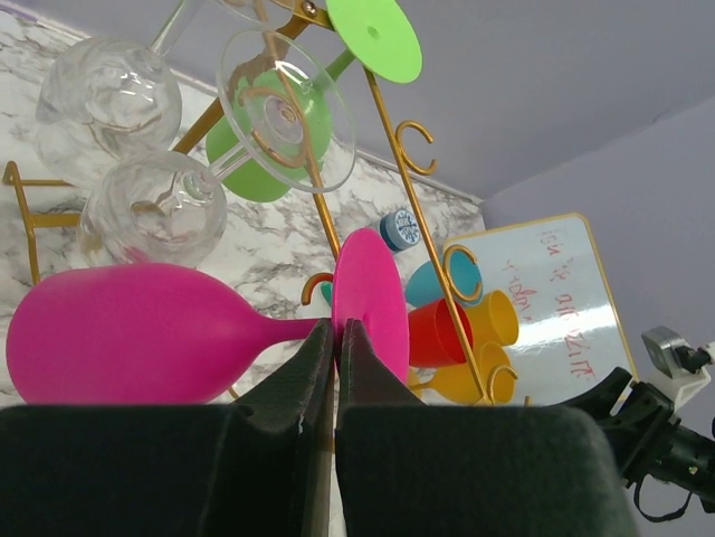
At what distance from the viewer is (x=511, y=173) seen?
1.004 m

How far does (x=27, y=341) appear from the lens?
122 millimetres

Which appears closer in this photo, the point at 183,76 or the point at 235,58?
the point at 235,58

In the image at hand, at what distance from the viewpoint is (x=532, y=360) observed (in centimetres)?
79.3

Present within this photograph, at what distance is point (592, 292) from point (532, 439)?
0.877 meters

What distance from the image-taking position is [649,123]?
87.2 cm

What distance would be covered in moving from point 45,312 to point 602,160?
105.1cm

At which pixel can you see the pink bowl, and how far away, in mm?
[124,337], 123 mm

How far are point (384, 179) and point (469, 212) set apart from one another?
30.2 cm

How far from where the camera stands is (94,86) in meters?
0.224

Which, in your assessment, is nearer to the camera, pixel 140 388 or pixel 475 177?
pixel 140 388

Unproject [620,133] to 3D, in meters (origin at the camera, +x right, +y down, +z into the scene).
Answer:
(0.536, -0.290, 0.895)

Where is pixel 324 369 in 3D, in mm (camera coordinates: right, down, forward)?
(-8, 21, 98)

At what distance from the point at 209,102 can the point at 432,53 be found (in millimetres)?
317

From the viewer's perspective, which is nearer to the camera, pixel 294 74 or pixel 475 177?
pixel 294 74

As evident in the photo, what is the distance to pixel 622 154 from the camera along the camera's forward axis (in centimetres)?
91.1

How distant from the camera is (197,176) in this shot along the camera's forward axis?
0.236 m

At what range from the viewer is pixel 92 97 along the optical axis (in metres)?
0.225
